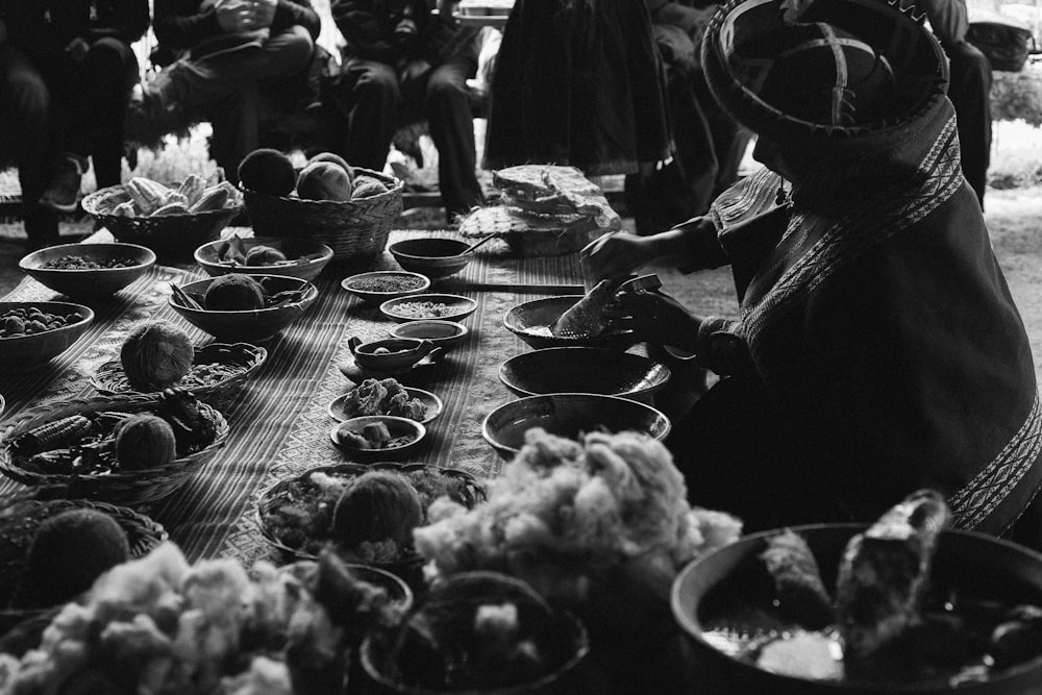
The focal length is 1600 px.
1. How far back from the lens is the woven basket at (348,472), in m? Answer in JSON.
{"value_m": 2.27}
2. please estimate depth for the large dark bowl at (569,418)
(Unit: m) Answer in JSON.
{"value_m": 2.45}
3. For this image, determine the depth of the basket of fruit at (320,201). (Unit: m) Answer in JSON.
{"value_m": 3.44}
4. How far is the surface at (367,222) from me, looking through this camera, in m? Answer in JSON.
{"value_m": 3.52}
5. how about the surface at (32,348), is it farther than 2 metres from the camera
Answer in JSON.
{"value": true}
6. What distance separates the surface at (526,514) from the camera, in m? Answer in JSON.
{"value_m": 1.81}
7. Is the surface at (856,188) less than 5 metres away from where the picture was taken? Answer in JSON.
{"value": true}
